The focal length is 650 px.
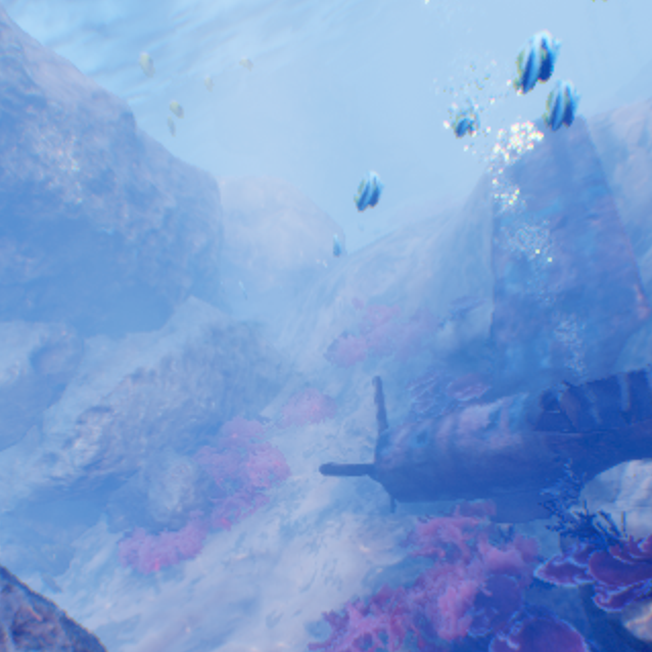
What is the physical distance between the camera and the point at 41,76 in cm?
1659

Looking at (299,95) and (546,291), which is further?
(299,95)

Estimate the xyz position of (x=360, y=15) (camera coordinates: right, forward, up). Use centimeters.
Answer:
(242, 5376, 2203)

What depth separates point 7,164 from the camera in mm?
14966

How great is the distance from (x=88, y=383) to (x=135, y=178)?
566cm

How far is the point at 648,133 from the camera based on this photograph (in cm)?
1383

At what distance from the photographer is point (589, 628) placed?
24.6 feet

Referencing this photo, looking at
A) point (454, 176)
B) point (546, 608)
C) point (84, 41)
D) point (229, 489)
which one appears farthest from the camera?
point (454, 176)

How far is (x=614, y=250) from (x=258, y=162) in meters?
45.9

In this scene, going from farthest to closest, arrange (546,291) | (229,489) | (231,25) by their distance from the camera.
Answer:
1. (231,25)
2. (229,489)
3. (546,291)

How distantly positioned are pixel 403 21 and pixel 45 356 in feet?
208

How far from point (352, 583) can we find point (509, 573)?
2743 millimetres

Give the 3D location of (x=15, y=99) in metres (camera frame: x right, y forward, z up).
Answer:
(-6.55, 14.74, 4.57)

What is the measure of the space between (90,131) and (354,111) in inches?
1601

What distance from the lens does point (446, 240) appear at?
18525 mm

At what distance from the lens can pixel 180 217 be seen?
63.9ft

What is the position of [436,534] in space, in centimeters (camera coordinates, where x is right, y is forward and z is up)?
(176, 1003, -335)

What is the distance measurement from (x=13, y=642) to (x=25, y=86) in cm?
1241

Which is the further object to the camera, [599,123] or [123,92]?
[123,92]

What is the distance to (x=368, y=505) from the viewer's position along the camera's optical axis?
12.3 m

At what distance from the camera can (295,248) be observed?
1060 inches

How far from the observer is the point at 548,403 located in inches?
347

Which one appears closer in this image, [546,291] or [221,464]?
[546,291]
